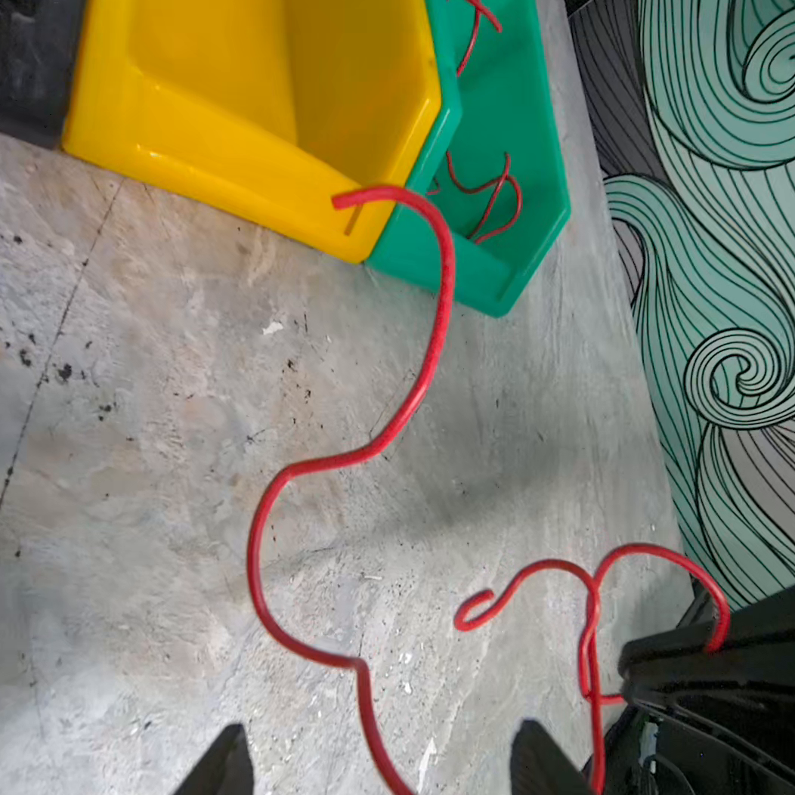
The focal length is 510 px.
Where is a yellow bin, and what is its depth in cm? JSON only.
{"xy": [258, 96], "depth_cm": 23.5}
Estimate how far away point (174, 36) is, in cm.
20.7
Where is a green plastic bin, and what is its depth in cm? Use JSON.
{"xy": [509, 125], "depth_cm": 30.4}
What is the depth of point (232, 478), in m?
0.198
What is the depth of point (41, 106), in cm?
13.6
